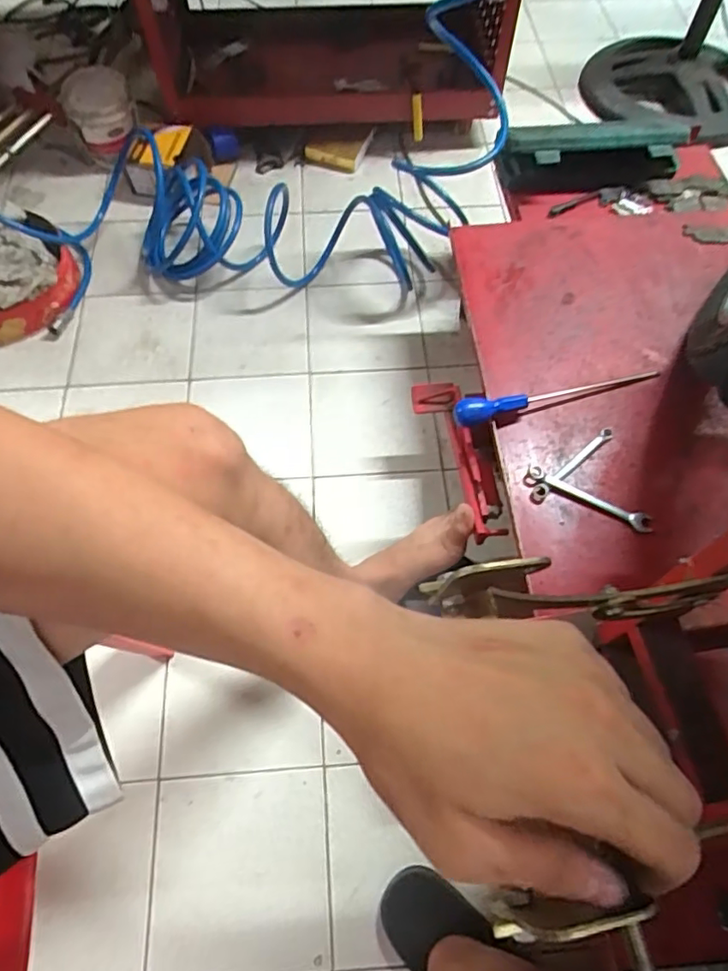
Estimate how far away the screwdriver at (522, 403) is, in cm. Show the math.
Edge pixels: (452, 415), (659, 374)
Real size parallel to the image plane ≈ 26.0 cm
Size in the image = √((659 − 452)² + (415 − 374)²) = 211 px
Focal length ≈ 590 px
Distance from the camera = focal length × real size ÷ size in the image = 590 × 26.0 ÷ 211 = 72.7 cm
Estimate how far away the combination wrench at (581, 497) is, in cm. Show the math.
Edge pixels: (523, 479), (647, 533)
Real size parallel to the image plane ≈ 15.6 cm
Size in the image = √((647 − 523)² + (533 − 479)²) = 135 px
Distance from the camera = focal length × real size ÷ size in the image = 590 × 15.6 ÷ 135 = 68.2 cm
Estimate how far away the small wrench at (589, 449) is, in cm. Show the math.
Edge pixels: (535, 499), (611, 429)
Real size parallel to the image plane ≈ 12.2 cm
Size in the image = √((611 − 535)² + (499 − 429)²) = 103 px
Distance from the camera = focal length × real size ÷ size in the image = 590 × 12.2 ÷ 103 = 69.9 cm
